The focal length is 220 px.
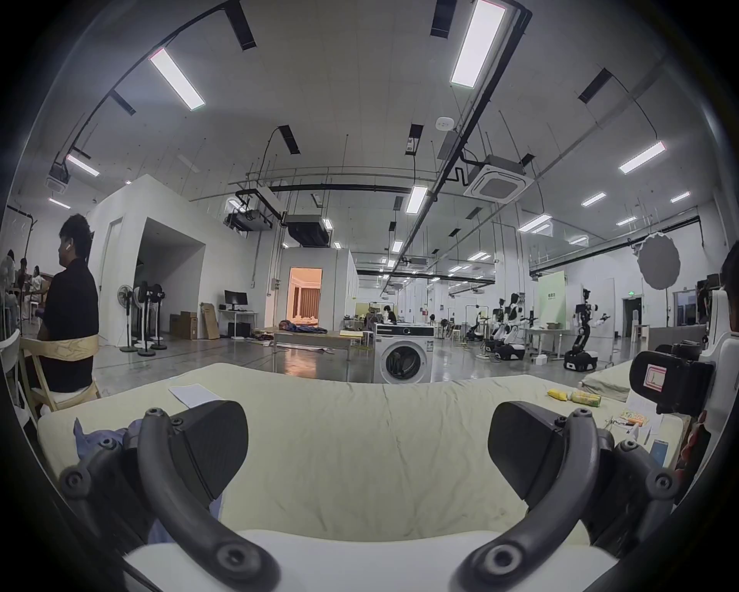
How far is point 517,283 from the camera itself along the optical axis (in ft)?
20.841

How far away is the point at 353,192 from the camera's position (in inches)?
292.62

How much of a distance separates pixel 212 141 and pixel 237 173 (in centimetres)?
170.7

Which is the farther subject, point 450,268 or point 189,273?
point 450,268

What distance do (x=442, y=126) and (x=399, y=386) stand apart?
9.706 ft

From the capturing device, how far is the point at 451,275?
857.0cm

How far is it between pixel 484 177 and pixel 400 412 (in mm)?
3846

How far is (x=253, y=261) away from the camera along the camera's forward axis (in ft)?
20.699

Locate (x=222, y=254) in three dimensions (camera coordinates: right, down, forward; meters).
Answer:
(-4.012, -1.142, 5.003)

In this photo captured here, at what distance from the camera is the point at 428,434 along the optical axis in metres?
0.574

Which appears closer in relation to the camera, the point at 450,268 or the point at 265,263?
the point at 265,263

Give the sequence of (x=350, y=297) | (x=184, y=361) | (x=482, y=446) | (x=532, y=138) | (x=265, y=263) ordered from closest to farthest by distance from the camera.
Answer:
(x=482, y=446), (x=184, y=361), (x=532, y=138), (x=265, y=263), (x=350, y=297)

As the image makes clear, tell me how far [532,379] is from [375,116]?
5510 mm

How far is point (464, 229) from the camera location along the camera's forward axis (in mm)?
8797

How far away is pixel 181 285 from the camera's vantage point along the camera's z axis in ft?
13.731

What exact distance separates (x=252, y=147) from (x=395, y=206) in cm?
567.6

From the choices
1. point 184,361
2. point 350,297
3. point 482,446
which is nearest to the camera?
point 482,446

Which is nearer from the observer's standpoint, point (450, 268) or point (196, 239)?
point (196, 239)

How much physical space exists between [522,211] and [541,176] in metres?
4.075

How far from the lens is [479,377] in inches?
123.62

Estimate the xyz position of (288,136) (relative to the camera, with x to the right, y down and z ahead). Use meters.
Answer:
(-2.141, -4.194, 4.466)

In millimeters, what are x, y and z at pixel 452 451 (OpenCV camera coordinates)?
(224, 422, 468)

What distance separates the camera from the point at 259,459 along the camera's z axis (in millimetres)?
374
